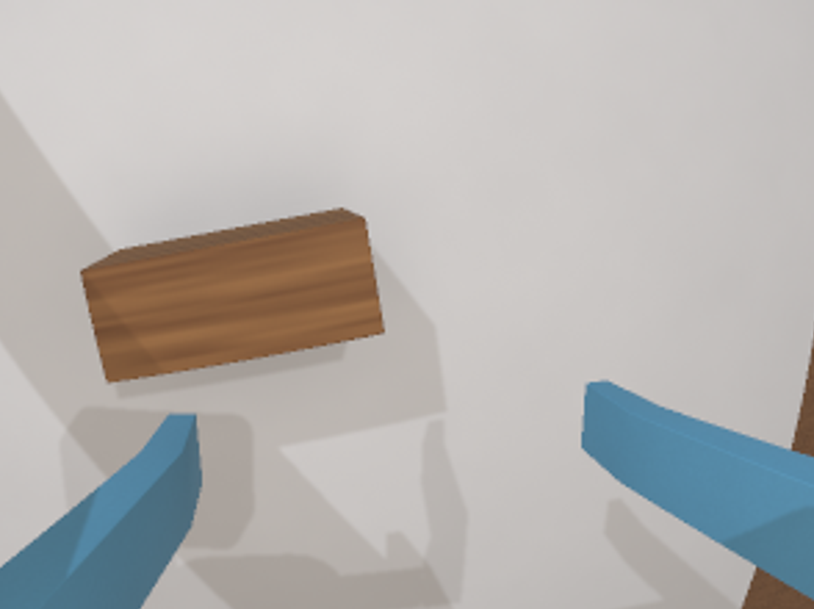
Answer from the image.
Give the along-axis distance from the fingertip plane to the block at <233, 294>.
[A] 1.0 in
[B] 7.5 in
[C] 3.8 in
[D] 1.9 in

[D]

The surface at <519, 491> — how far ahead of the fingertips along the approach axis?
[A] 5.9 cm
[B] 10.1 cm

[B]

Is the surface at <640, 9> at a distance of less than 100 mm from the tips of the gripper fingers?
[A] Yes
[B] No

[B]

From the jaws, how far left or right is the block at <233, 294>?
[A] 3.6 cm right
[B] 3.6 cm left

[B]

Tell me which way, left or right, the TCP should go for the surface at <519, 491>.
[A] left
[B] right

[B]

